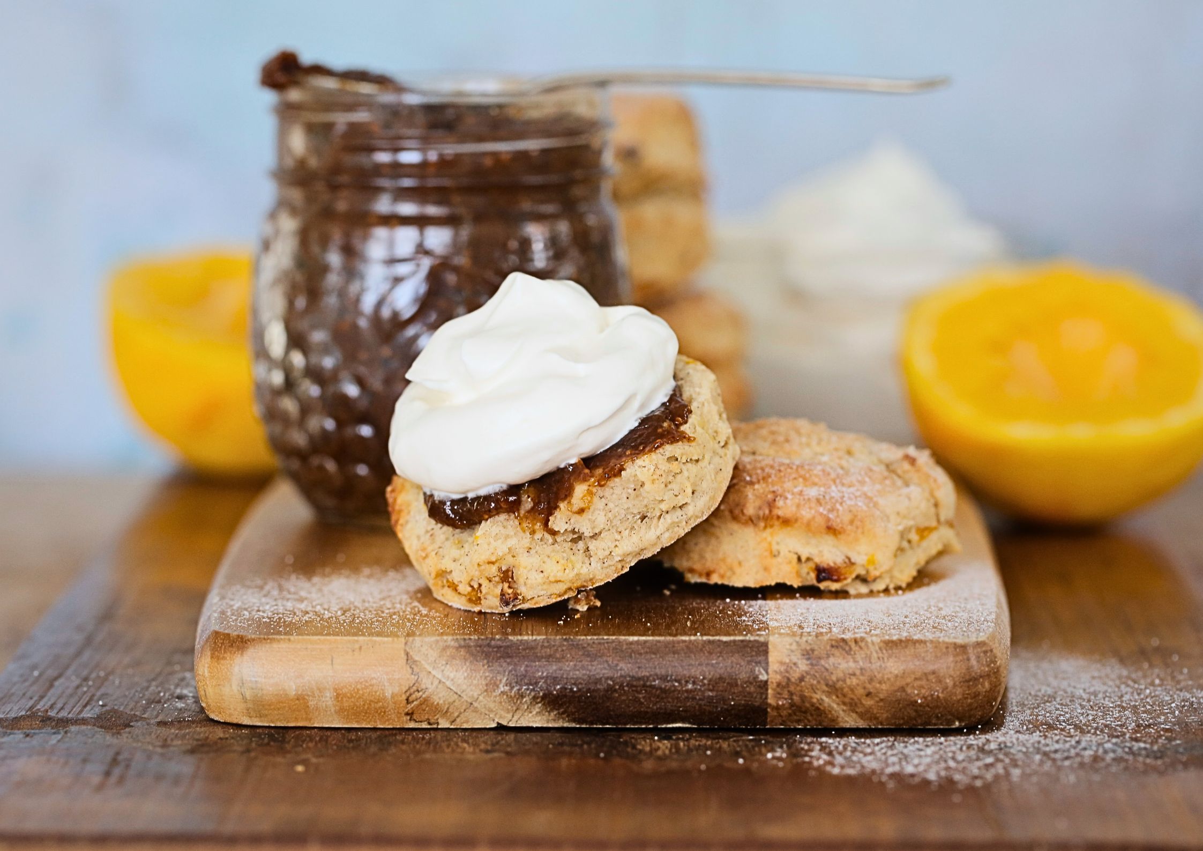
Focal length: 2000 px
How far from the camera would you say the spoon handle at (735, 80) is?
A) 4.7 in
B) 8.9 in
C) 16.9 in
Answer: C
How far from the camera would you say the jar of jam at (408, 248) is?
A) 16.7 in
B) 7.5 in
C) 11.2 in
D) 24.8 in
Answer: A
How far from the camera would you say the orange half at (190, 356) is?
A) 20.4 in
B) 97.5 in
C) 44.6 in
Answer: A
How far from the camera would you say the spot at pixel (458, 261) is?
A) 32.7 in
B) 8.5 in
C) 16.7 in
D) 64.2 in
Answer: C
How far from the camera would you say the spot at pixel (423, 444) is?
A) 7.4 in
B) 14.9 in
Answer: B
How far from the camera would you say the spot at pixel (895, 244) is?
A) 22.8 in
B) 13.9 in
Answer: A
